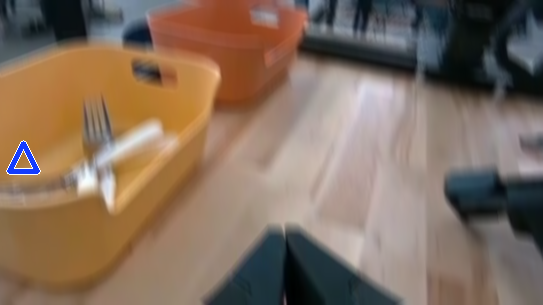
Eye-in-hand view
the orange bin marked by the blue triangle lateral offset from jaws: left by 194 millimetres
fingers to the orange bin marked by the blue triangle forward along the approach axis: 185 millimetres
